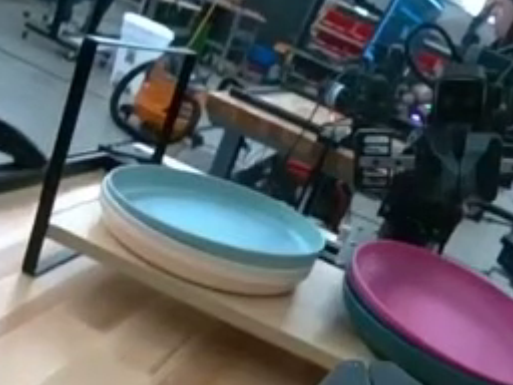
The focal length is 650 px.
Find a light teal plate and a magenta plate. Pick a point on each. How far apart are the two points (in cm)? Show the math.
Light teal plate: pixel (205, 211), depth ≈ 58.9 cm
Magenta plate: pixel (441, 305), depth ≈ 55.1 cm
Gap in the image plane ≈ 22.3 cm
Depth gap = 58.9 - 55.1 = 3.8 cm
Distance = sqrt(gap in the image plane^2 + depth gap^2) = sqrt(22.3^2 + 3.8^2) = 22.6 cm
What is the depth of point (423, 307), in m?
0.54
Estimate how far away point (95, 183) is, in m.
0.72
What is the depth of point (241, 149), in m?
2.05
